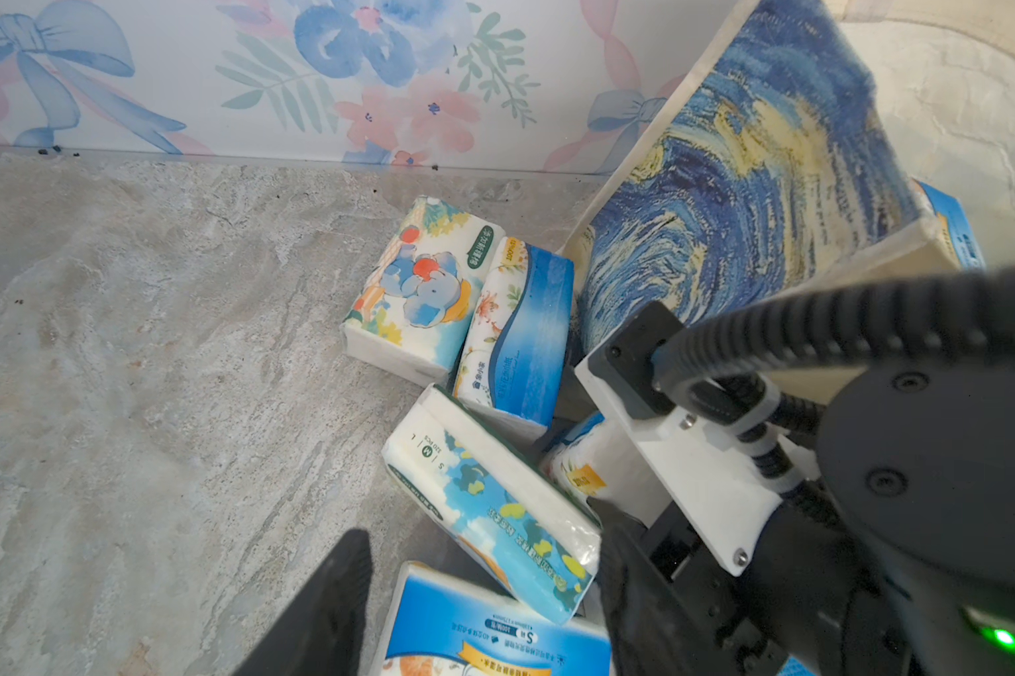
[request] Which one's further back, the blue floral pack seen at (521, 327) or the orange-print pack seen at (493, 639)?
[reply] The blue floral pack
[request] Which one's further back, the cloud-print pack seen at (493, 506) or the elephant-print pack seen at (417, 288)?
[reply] The elephant-print pack
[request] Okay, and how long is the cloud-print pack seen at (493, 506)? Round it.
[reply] 14 centimetres
